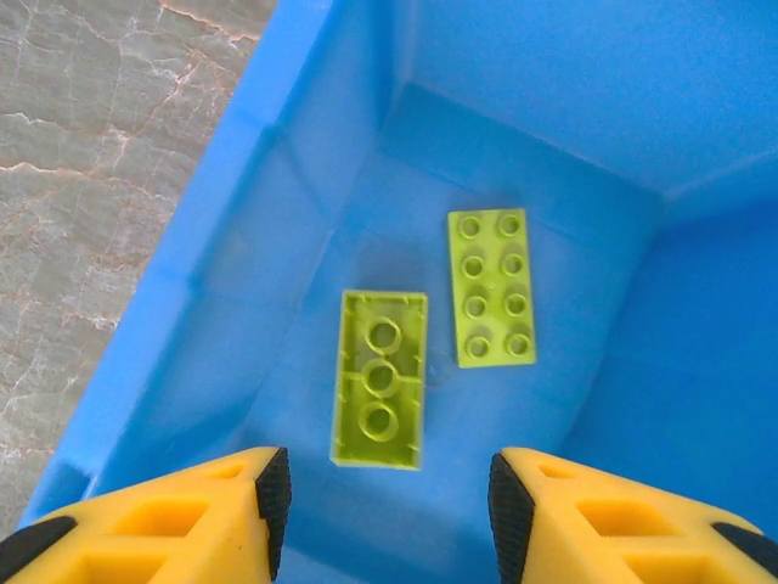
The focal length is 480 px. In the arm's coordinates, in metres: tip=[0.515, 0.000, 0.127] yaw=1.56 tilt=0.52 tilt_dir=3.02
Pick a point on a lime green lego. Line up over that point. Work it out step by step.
Lime green lego: at (488, 240)
Going straight down, the gripper lands at: (377, 403)
Error right in the image ≈ 0.046 m
Error up in the image ≈ 0.063 m
Image right, in the arm's axes = (cos(yaw), sin(yaw)) = (cos(1.56), sin(1.56)) = (0.011, 1.000)
Image up, in the arm's axes = (-sin(yaw), cos(yaw)) = (-1.000, 0.011)
Move = error right × image right + error up × image up = 0.046 × (0.011, 1.000) + 0.063 × (-1.000, 0.011) = (-0.062, 0.047) m
Goal = tip + move = (0.515, 0.000) + (-0.062, 0.047) = (0.453, 0.047) m
Distance to move = √((-0.062)² + 0.047²) = 0.078 m
Lined up already (within 0.02 m)? 0.078 ≥ 0.02, so no
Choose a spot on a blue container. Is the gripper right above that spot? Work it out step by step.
Blue container: at (620, 118)
Going straight down, the gripper lands at: (377, 403)
Error right in the image ≈ 0.089 m
Error up in the image ≈ 0.102 m
Image right, in the arm's axes = (cos(yaw), sin(yaw)) = (cos(1.56), sin(1.56)) = (0.011, 1.000)
Image up, in the arm's axes = (-sin(yaw), cos(yaw)) = (-1.000, 0.011)
Move = error right × image right + error up × image up = 0.089 × (0.011, 1.000) + 0.102 × (-1.000, 0.011) = (-0.101, 0.090) m
Goal = tip + move = (0.515, 0.000) + (-0.101, 0.090) = (0.414, 0.090) m
Distance to move = √((-0.101)² + 0.090²) = 0.135 m
Lined up (within 0.02 m)? 0.135 ≥ 0.02, so no
